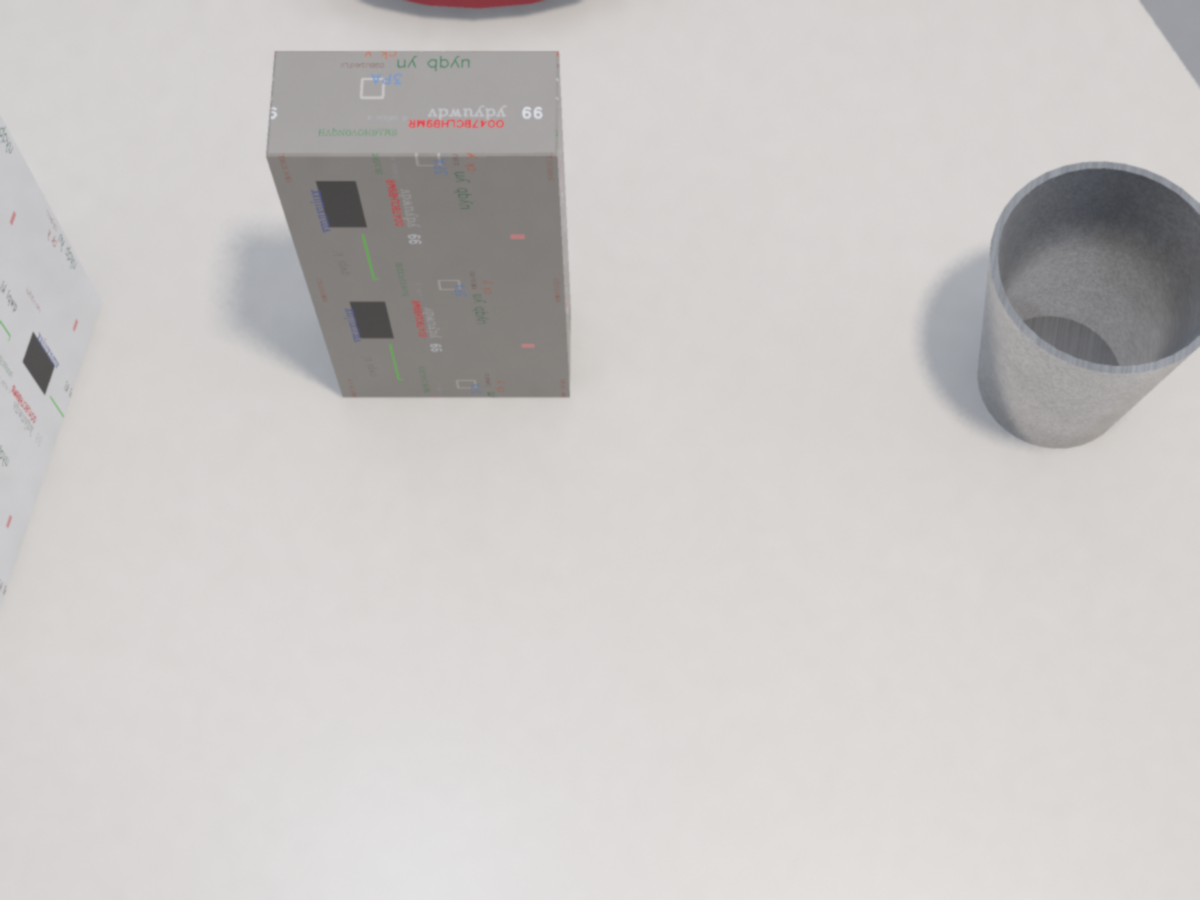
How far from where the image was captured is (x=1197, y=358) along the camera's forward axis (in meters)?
0.784

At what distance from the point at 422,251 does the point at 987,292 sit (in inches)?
8.35

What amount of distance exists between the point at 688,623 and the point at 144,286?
272 millimetres

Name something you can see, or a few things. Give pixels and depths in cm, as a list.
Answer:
- cup (1088, 299): 77.2 cm

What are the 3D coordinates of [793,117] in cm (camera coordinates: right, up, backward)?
(8.5, 14.6, -83.0)

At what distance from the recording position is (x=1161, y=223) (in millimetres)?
716

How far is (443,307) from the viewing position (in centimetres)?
70.4

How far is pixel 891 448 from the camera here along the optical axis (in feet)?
2.523

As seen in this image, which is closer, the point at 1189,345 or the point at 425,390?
the point at 1189,345

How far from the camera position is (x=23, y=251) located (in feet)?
2.313

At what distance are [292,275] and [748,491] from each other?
8.44 inches

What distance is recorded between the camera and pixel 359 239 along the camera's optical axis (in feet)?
2.153

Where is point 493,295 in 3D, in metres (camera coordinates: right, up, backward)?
(-0.039, 0.057, -0.695)

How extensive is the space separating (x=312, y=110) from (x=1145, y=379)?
310mm

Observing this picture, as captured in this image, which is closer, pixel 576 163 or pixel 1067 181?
pixel 1067 181

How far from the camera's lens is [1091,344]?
2.566ft

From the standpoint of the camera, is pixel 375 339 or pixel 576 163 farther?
pixel 576 163

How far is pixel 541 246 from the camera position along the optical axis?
66.0cm
